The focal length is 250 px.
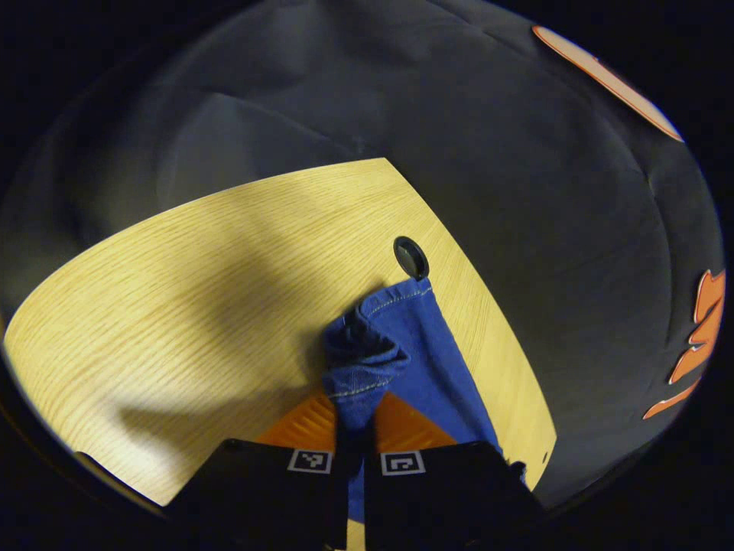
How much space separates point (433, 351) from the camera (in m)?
0.188

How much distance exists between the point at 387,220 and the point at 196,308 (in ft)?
0.711

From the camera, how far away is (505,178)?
267mm

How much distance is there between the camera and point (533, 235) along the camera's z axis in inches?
11.36

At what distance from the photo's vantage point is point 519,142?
0.221 metres

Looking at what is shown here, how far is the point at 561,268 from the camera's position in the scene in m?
0.281

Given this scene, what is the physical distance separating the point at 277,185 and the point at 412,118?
22.5 cm

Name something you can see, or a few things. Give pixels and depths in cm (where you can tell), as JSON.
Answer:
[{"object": "cuff", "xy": [370, 349]}, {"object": "table", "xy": [175, 291], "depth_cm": 10.2}]

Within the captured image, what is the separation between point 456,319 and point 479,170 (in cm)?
22.7

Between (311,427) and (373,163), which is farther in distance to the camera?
(373,163)

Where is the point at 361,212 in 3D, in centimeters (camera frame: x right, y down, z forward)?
(-0.6, -7.4, 24.6)

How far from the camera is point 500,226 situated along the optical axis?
1.035ft

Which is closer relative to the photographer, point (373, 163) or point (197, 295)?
point (197, 295)

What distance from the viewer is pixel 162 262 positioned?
0.333 feet

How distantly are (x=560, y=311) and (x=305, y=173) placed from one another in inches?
17.29

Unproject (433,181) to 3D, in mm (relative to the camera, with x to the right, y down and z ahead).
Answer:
(100, -159, 333)

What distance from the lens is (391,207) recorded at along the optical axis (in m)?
0.290

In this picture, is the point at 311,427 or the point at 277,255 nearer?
the point at 311,427
